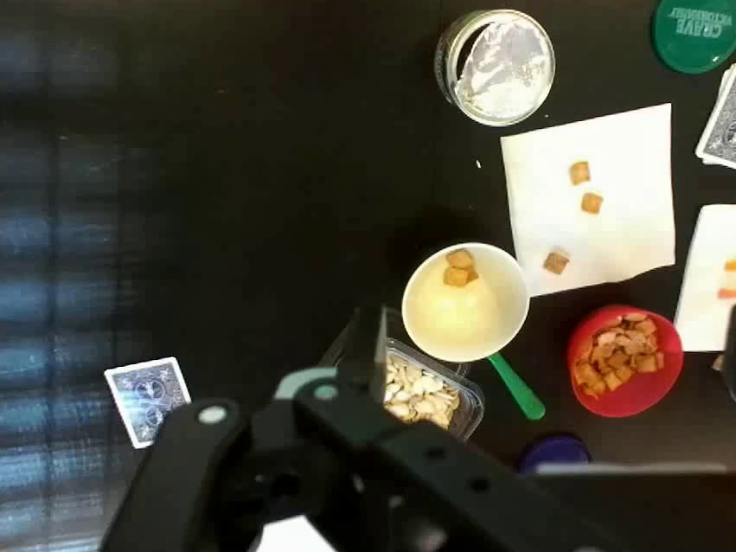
[request] To set a cup down right next to the lid, which side of the image should it go on, right or left?
[reply] Right
[request] To remove the lid from the shot by discarding one half, right or left, which half goes?
[reply] Right
